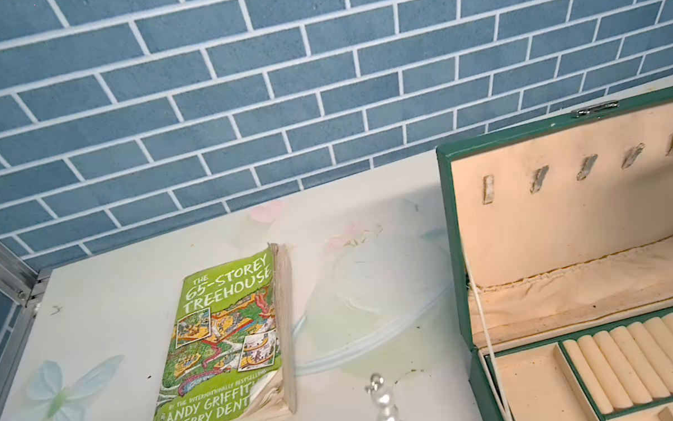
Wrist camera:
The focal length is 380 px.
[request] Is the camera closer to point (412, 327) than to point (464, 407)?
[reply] No.
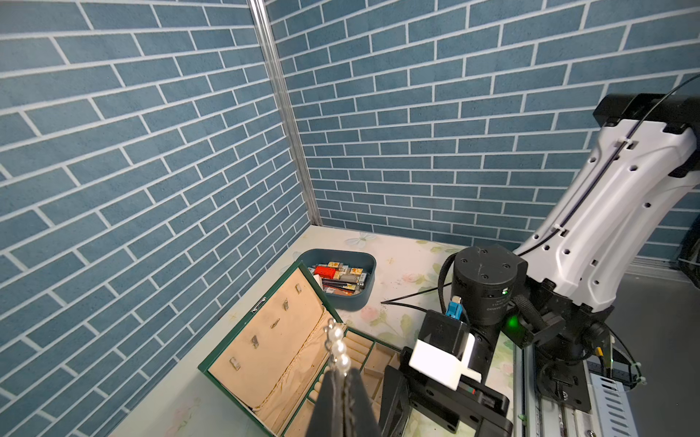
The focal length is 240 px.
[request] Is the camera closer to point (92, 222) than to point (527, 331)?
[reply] No.
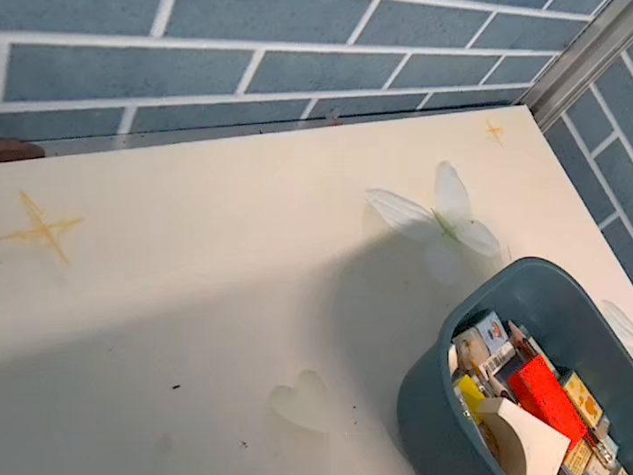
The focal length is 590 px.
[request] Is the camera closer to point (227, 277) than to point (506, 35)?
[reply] Yes.
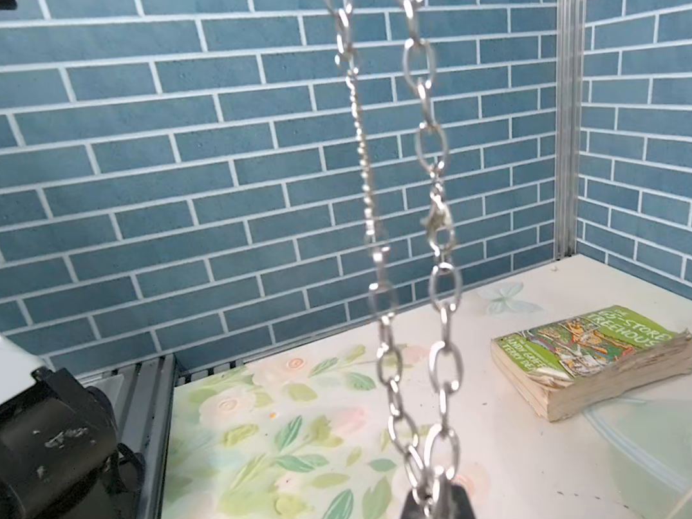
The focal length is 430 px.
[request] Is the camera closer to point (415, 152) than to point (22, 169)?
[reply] No.
